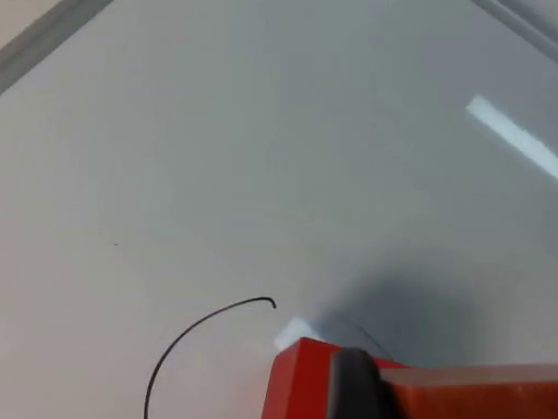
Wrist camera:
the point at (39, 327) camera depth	272 millimetres.
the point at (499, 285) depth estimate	316 millimetres.
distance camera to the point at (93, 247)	289 millimetres.
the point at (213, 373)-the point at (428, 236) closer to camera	The point at (213, 373).
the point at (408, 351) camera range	296 millimetres.
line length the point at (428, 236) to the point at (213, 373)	120 millimetres.
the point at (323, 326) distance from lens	292 millimetres.
